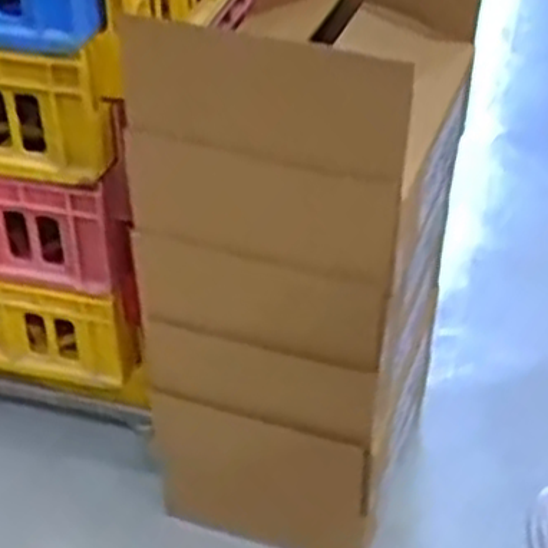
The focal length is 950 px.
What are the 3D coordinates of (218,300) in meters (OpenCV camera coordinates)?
(-0.057, 0.028, 0.984)

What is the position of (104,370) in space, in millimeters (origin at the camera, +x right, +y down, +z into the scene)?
(-212, 121, 1175)

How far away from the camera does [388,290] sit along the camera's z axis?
0.894 meters

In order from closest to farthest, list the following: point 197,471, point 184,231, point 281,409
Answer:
1. point 184,231
2. point 281,409
3. point 197,471

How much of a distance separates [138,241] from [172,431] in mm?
272

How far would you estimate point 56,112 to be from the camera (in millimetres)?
976

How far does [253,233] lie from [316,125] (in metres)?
0.124

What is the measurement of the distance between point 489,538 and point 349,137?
2.166 feet

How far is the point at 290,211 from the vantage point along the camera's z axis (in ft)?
2.873

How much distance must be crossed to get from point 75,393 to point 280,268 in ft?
1.466

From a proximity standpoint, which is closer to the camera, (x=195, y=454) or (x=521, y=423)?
(x=195, y=454)

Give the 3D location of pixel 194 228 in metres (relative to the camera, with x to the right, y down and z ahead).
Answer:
(-0.078, -0.044, 0.940)

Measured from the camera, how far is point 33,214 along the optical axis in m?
1.068

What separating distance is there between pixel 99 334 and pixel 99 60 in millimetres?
343

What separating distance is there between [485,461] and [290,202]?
0.628 metres

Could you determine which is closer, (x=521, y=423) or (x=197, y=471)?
(x=197, y=471)

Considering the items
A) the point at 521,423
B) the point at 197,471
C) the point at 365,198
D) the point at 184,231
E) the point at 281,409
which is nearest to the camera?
the point at 365,198

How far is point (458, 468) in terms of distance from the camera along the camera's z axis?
52.37 inches

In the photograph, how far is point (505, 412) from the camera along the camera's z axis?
4.491ft

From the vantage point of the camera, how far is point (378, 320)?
3.035ft

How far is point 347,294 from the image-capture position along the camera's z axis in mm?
915

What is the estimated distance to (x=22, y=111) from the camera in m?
1.008

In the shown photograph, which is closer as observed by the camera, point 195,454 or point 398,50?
point 398,50
